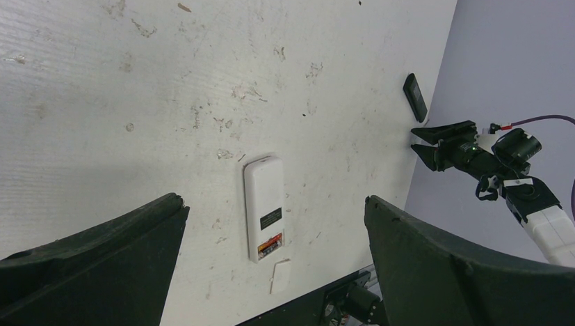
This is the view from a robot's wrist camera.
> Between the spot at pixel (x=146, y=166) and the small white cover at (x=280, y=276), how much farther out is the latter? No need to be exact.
about 19 centimetres
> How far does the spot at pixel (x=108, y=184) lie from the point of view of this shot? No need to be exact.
about 24 centimetres
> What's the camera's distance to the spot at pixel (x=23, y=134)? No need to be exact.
about 19 centimetres
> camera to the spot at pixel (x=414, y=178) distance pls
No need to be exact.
about 85 centimetres
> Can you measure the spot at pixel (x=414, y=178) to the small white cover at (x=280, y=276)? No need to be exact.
about 56 centimetres
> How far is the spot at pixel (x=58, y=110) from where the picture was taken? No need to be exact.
about 20 centimetres
